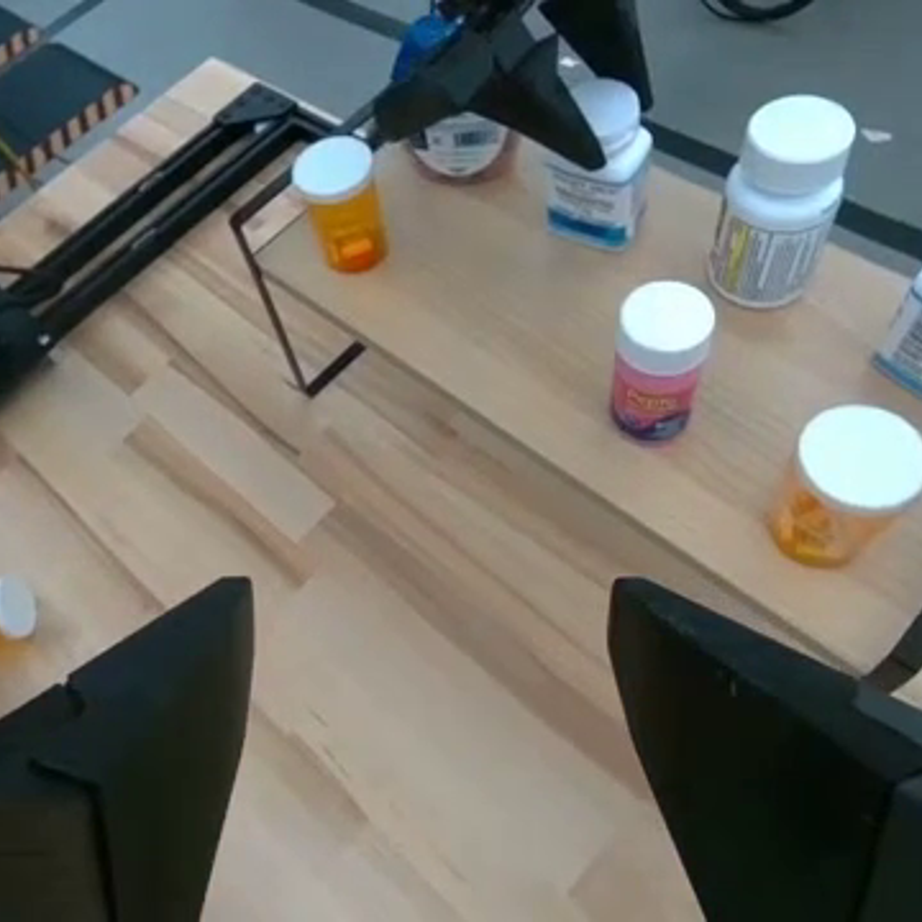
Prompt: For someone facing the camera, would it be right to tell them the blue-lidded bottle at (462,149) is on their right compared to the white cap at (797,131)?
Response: yes

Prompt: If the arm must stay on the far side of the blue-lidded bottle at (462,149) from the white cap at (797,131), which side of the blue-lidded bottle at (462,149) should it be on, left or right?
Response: left

